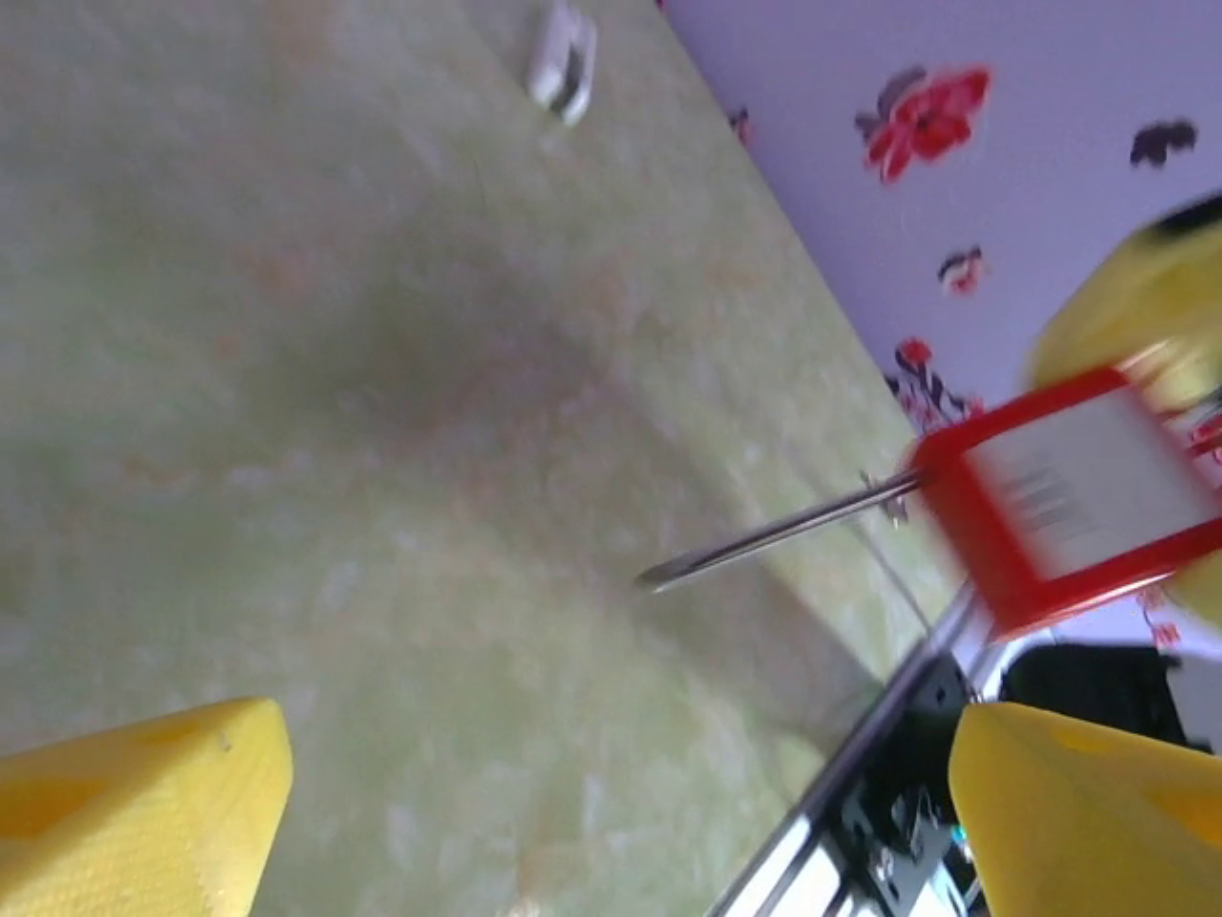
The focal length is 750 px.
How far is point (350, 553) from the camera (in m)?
0.303
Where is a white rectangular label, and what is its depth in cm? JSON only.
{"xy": [1089, 486], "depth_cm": 12.8}
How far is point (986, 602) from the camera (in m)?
0.127
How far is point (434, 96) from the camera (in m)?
0.465
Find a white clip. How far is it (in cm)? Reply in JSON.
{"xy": [562, 67], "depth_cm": 52.2}
